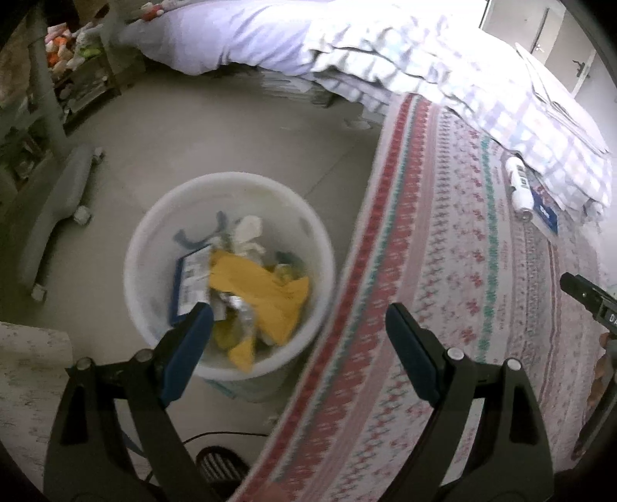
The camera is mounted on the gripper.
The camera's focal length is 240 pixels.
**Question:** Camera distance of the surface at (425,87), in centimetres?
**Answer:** 28.2

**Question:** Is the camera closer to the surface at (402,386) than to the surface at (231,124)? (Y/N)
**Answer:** Y

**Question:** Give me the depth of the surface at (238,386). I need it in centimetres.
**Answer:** 29.0

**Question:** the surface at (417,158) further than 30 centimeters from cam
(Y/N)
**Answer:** N

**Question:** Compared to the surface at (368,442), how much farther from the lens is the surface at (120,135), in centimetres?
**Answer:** 55.7

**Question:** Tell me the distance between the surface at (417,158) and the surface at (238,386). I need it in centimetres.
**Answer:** 38.0

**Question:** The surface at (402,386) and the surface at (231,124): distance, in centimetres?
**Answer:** 80.0

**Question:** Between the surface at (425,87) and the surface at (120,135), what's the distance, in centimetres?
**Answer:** 101.6

